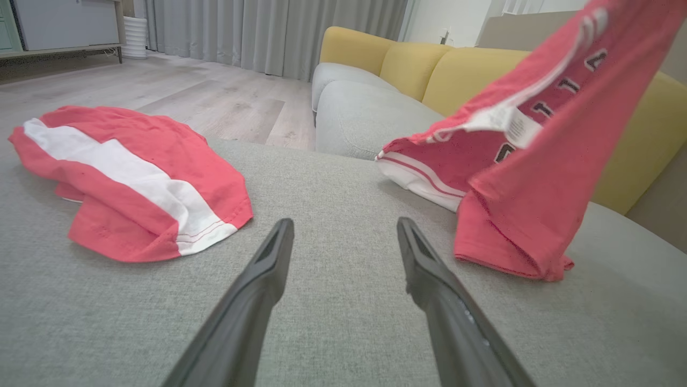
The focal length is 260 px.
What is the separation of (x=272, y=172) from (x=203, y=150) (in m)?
0.079

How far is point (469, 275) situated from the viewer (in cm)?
23.2

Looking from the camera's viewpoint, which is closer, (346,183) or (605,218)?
(346,183)

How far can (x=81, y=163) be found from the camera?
0.202 m

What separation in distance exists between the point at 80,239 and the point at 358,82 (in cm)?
145.6

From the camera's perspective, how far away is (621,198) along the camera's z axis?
2.305 ft

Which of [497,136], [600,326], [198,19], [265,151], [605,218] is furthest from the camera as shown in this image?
[198,19]

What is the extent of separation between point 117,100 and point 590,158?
200.9 cm

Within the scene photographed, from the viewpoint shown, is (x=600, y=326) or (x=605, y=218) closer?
(x=600, y=326)

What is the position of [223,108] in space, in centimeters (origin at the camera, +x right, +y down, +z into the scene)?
(-79.2, -64.0, 170.8)

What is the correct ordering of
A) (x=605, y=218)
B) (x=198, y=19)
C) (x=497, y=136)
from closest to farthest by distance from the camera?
(x=497, y=136) < (x=605, y=218) < (x=198, y=19)

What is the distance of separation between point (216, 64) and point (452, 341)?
12.211 feet

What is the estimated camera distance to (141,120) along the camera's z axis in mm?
300

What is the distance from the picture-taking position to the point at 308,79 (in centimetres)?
336.0

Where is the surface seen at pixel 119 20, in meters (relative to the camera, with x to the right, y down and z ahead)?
(-1.842, -1.529, 2.039)

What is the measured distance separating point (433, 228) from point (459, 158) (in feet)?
0.297

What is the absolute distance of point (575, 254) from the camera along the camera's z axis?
299 mm

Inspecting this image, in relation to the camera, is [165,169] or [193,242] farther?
[165,169]

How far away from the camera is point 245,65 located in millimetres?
3210

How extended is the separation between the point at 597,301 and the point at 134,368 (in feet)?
1.203

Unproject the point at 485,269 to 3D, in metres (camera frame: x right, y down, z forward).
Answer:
(0.133, 0.059, 0.243)

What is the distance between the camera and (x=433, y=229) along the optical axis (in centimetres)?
27.9

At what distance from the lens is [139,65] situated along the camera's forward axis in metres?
2.256
